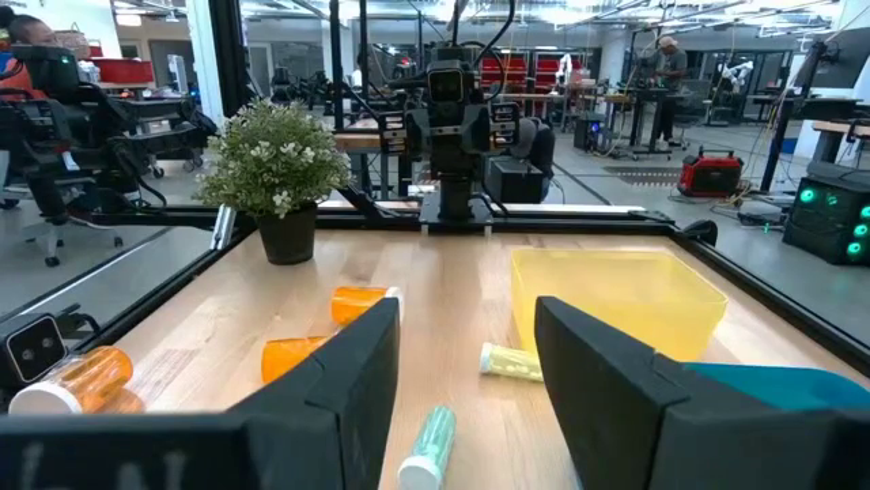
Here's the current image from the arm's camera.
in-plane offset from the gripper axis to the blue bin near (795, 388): 24cm to the right, 15cm down.
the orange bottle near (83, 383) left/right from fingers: 27cm to the left.
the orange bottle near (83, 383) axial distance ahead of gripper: 17cm.
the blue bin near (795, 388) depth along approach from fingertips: 15cm.
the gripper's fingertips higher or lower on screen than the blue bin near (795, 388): Higher.
